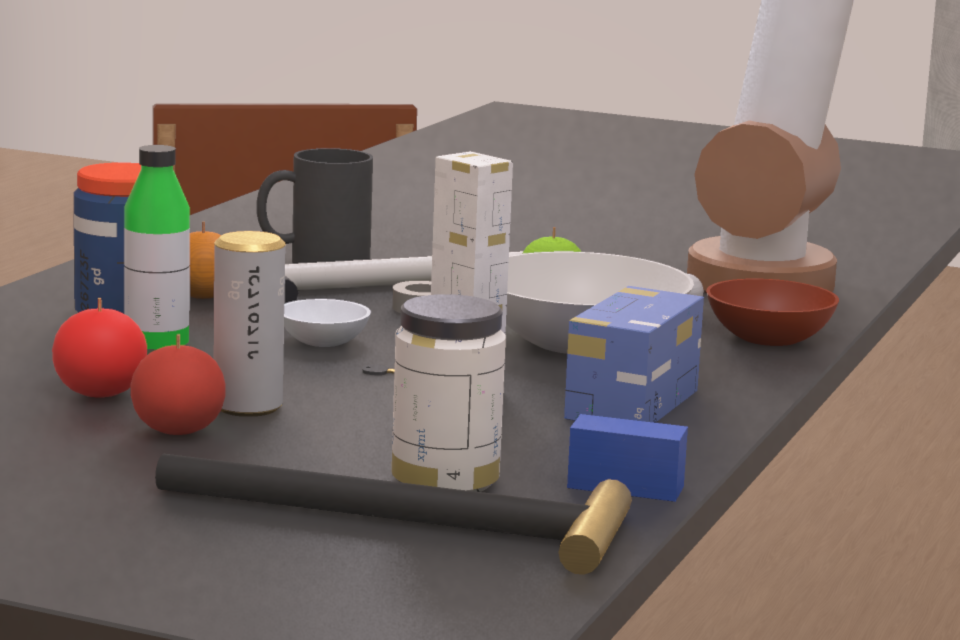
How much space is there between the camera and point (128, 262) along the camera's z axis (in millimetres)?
1825

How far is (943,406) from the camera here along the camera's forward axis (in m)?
4.958

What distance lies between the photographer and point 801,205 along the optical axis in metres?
2.031

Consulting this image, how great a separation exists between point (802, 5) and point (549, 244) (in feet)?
1.040

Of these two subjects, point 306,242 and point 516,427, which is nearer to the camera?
point 516,427

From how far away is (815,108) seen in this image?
6.697 ft

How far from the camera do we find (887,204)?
2523 mm

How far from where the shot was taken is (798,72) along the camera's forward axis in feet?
6.640

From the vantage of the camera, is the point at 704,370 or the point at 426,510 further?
the point at 704,370

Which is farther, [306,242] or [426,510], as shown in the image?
[306,242]

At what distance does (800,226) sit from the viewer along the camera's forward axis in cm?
208.2

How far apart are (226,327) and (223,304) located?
0.058 feet

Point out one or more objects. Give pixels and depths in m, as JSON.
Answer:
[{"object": "bowl", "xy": [773, 297], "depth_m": 1.985}, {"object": "hammer", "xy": [412, 503], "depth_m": 1.448}]

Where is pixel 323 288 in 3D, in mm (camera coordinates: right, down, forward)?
(-145, -29, 2039)

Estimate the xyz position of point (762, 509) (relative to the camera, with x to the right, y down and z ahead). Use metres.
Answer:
(0.546, 0.367, 4.252)

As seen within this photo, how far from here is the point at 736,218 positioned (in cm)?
205.9

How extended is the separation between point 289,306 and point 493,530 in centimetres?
50.1

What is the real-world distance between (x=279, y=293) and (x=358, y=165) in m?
0.463
